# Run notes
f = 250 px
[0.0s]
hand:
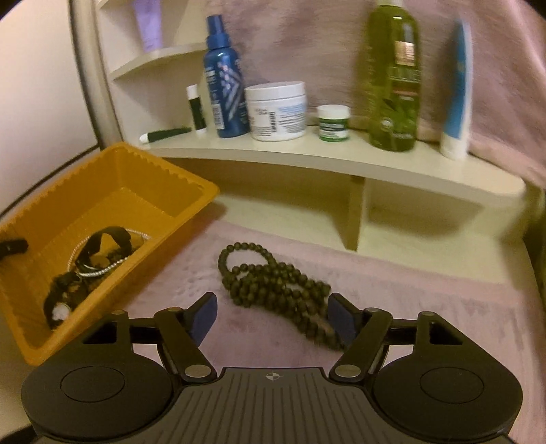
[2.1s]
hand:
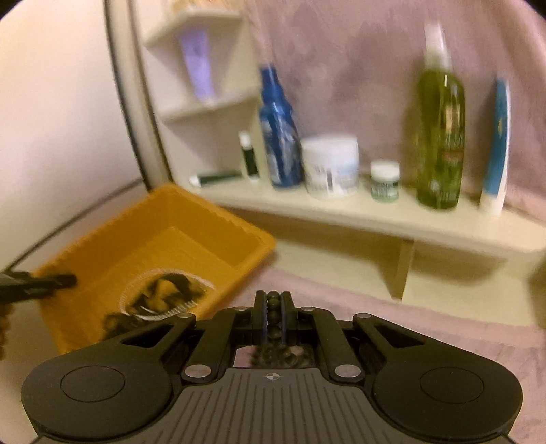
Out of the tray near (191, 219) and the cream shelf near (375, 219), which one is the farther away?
The tray lies farther out.
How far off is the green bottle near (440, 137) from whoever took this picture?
6.8 inches from the camera.
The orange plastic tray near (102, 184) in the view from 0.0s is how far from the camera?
Somewhere near 12.3 inches.
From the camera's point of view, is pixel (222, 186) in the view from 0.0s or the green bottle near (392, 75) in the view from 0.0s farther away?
Pixel (222, 186) in the view from 0.0s lies farther out.
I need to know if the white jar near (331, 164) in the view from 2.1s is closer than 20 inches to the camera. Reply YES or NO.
YES
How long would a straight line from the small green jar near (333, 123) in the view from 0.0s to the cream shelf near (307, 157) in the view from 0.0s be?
Roughly 1.9 inches.
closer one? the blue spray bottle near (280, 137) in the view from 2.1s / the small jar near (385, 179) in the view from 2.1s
The small jar, it seems.
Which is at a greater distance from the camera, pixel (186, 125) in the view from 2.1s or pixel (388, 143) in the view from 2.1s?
Looks like pixel (186, 125) in the view from 2.1s.
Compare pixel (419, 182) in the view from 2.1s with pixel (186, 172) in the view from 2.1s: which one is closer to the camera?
The closer one is pixel (419, 182) in the view from 2.1s.
